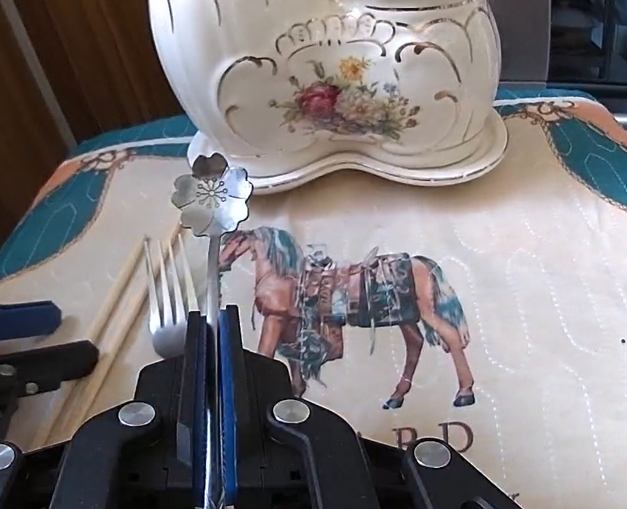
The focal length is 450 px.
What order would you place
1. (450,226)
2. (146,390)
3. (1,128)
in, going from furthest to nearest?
(1,128) > (450,226) > (146,390)

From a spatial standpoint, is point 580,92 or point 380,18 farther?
point 580,92

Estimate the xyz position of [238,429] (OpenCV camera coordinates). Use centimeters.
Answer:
(-1.3, 3.3, 8.0)

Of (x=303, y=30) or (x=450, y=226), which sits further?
(x=450, y=226)

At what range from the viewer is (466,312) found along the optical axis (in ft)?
0.607

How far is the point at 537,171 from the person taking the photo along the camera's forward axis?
238 millimetres

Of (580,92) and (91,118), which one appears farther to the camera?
(91,118)

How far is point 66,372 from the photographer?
0.167m

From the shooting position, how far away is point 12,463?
5.8cm

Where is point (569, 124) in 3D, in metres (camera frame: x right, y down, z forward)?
(0.179, -0.080, 0.264)

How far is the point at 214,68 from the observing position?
183 millimetres

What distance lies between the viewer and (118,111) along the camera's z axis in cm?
56.4

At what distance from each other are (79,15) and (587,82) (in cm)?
150.9

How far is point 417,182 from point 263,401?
0.515 ft

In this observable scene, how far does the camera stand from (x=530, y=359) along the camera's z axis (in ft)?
0.539

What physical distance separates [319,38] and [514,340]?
0.151 m

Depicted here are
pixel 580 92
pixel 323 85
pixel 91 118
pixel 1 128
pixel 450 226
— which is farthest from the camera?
pixel 91 118

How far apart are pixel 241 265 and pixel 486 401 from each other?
5.16 inches

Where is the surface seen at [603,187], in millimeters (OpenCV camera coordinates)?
(170, -32, 220)

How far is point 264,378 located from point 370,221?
146 millimetres

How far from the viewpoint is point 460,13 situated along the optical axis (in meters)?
0.166

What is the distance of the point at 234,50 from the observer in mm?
177

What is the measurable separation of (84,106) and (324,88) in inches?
19.92
